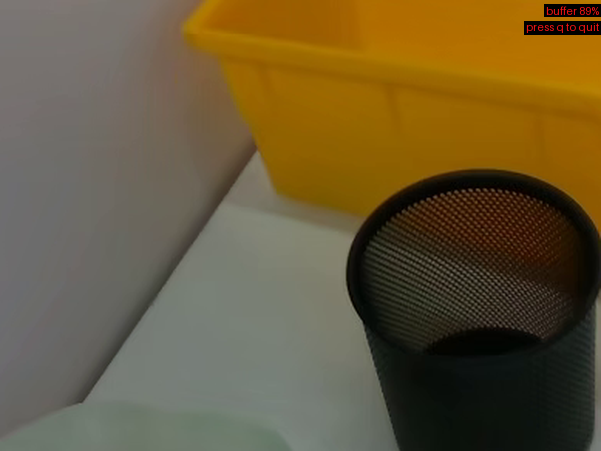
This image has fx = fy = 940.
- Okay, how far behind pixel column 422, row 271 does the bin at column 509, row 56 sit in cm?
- 12.3 cm
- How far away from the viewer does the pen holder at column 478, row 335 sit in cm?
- 40.2 cm
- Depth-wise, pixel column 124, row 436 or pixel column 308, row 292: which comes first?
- pixel column 124, row 436
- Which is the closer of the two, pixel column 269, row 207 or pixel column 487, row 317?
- pixel column 487, row 317
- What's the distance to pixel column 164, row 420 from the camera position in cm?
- 35.0 cm
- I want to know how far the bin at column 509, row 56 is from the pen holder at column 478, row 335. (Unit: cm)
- 16.4 cm
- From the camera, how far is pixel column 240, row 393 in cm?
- 41.9 cm
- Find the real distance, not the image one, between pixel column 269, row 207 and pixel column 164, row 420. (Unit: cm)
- 16.8 cm
